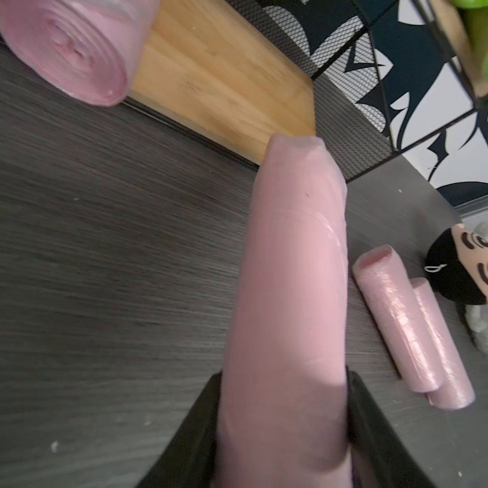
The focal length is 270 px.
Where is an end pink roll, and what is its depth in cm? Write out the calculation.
Location: (378, 268)
Opposite edges: (379, 330), (421, 312)
Size in the image = sqrt((421 - 379)^2 + (330 - 312)^2) = 46 px
Actual size ≈ 4.5 cm
Distance from the camera = focal length * actual size / size in the image = 270 * 4.5 / 46 = 26.4 cm
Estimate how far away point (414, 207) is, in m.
0.525
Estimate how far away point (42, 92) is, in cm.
14.9
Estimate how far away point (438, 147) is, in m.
0.615
